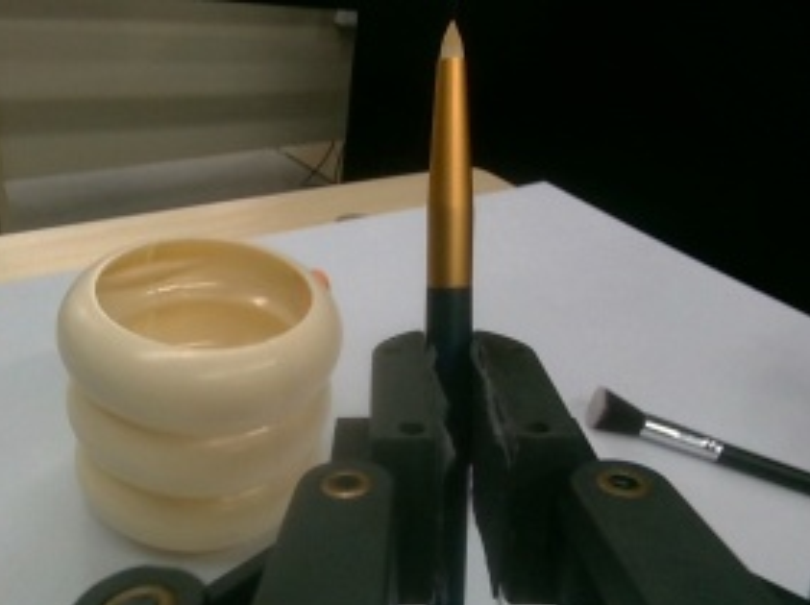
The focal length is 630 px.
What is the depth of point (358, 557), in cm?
5.4
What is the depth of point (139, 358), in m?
0.197
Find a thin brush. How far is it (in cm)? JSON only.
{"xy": [612, 416], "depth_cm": 35.4}
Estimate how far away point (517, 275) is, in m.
0.504
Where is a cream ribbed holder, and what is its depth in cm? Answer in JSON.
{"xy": [200, 329], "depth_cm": 28.1}
